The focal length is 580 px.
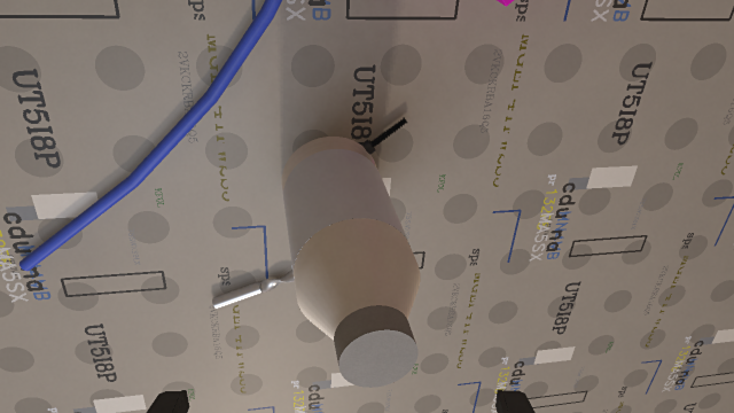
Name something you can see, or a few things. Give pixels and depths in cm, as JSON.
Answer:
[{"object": "bolt", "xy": [382, 137], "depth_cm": 30.9}, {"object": "bottle", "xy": [351, 259], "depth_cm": 22.8}]

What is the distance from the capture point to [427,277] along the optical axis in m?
0.377

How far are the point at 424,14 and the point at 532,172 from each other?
0.397ft

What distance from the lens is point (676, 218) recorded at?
0.391 metres

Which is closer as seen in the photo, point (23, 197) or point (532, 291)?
point (23, 197)

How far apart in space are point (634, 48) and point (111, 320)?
0.338 metres

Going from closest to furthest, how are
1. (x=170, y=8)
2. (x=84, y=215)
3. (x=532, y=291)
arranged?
1. (x=170, y=8)
2. (x=84, y=215)
3. (x=532, y=291)

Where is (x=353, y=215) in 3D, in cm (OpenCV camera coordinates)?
(-0.6, 0.4, 24.5)

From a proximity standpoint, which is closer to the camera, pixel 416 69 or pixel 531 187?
pixel 416 69

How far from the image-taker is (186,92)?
282 millimetres

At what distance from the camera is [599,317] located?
0.431 m

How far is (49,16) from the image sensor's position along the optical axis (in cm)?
25.2

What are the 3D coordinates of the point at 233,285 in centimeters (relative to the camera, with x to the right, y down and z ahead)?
(-8.1, 4.8, 35.0)

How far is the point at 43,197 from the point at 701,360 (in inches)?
19.85

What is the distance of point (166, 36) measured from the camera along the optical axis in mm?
266

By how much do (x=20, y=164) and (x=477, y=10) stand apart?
0.784 ft

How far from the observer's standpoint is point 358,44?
0.285 metres

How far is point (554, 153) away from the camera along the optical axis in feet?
1.124
